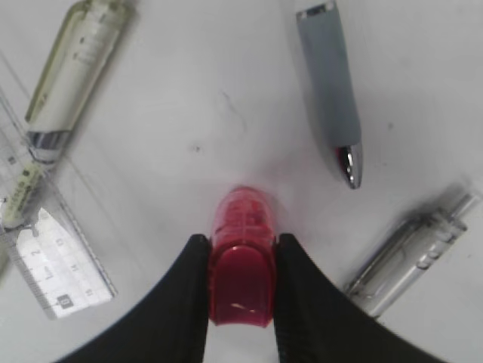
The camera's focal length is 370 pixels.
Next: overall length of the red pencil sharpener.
around 0.045 m

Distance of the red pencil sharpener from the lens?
around 0.100 m

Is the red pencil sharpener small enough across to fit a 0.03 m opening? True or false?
true

